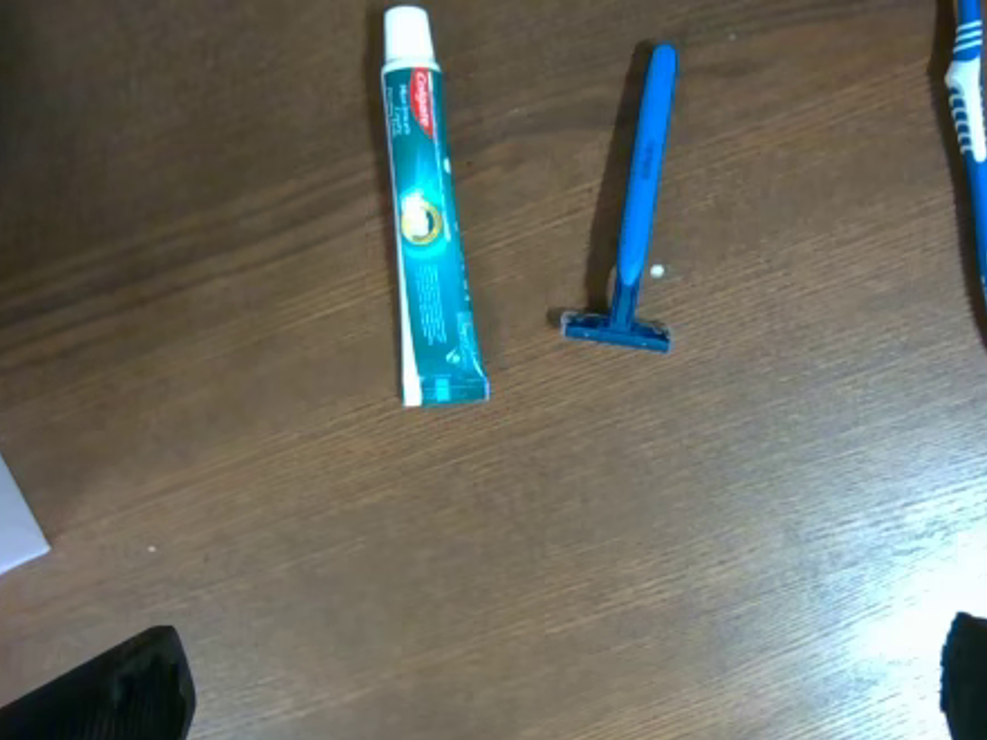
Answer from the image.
Q: If the toothpaste tube at (443, 368) slid steadily rightward across the picture while the blue-and-white toothbrush at (965, 70) stayed put, would their side-to-side gap shrink at first? Answer in JSON.
A: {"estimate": "yes"}
Q: In the camera's image, would moving the blue-and-white toothbrush at (965, 70) straight to the right head it toward the toothpaste tube at (443, 368)? Answer in JSON.
A: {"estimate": "no"}
